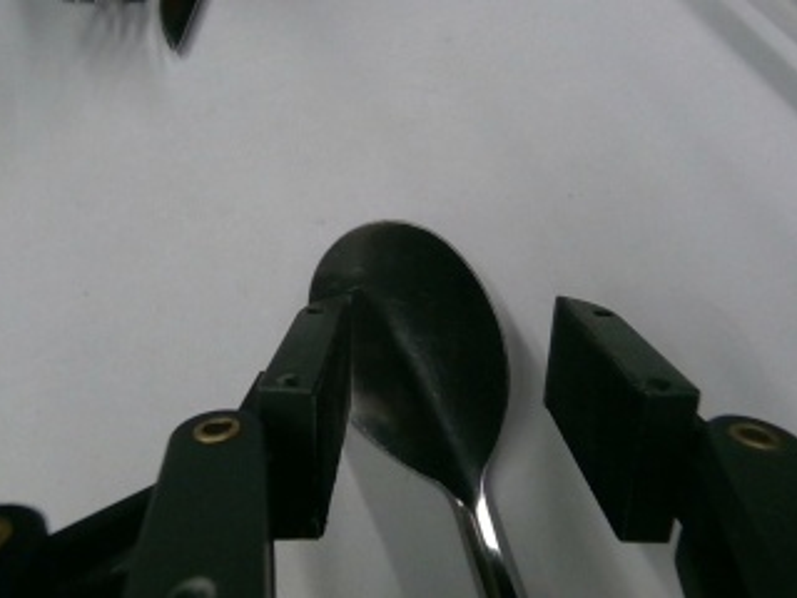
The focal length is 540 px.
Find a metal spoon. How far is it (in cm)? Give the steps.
Position in the image: (429, 360)
Opposite edges: (365, 435), (507, 388)
Apparent size = √((507 - 365)² + (435 - 388)²) = 150 px
Physical size ≈ 2.6 cm
Distance = focal length × physical size / apparent size = 540 × 2.6 / 150 = 9.4 cm
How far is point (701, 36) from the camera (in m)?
0.149
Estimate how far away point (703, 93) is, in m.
0.141
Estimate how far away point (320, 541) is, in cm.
10.3
